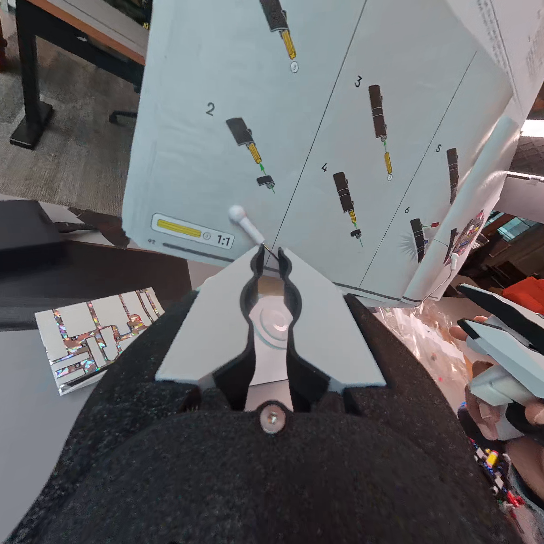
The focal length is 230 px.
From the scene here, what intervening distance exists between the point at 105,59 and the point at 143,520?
1590 millimetres

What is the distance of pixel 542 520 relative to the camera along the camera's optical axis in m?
0.391

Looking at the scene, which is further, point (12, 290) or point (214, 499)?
point (12, 290)

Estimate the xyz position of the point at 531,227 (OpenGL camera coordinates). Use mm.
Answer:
(5201, 901, -4581)

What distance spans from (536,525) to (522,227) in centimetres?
639.0

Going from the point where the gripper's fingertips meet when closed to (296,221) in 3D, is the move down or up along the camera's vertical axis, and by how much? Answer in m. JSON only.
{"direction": "up", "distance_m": 0.019}

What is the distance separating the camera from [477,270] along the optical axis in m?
2.724

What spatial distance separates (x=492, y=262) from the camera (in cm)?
450.6

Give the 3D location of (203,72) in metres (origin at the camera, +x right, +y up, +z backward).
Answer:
(-0.032, 0.094, -0.107)

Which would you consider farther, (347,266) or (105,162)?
(105,162)

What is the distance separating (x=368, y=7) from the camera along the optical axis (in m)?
0.117

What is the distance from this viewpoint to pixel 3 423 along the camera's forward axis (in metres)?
0.165

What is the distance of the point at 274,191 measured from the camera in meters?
0.139

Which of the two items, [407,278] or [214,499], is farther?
[407,278]

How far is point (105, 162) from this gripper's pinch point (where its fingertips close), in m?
1.792

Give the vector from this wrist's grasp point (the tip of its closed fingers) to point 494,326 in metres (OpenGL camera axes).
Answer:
(0.165, -0.055, -0.016)

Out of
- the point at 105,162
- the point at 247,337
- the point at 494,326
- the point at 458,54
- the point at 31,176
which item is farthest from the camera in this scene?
the point at 105,162

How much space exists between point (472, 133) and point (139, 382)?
266 mm

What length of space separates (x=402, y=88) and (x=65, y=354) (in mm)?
326

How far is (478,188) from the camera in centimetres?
22.8

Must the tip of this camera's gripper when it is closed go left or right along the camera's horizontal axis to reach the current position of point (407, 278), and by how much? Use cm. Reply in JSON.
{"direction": "right", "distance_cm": 13.1}

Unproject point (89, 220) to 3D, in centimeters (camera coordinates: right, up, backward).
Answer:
(-24.6, 6.9, -30.8)

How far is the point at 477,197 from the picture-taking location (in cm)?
23.5

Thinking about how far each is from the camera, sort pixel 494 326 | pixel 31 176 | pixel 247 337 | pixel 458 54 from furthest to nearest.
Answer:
pixel 31 176
pixel 494 326
pixel 458 54
pixel 247 337

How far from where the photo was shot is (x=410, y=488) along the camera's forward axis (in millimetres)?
42

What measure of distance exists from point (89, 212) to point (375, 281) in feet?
1.229

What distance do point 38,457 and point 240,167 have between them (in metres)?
0.245
